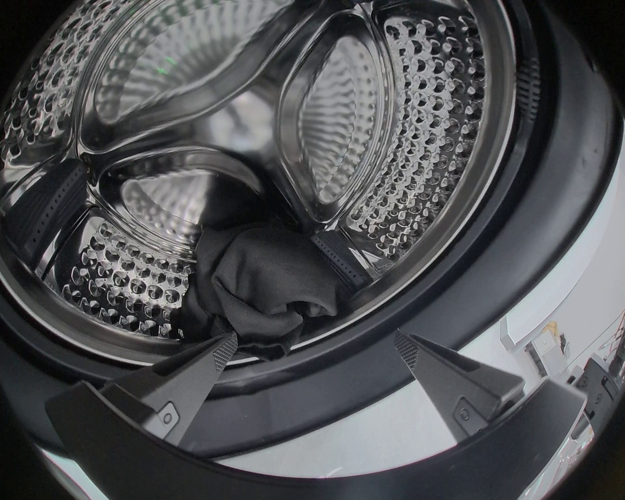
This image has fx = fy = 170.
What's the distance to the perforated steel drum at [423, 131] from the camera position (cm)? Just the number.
20.7
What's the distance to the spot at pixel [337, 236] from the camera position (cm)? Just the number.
35.0
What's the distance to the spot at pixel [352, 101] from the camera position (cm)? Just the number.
21.4
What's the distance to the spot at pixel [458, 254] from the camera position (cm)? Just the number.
11.3
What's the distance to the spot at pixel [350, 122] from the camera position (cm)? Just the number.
24.1
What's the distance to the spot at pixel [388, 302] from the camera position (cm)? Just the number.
15.0
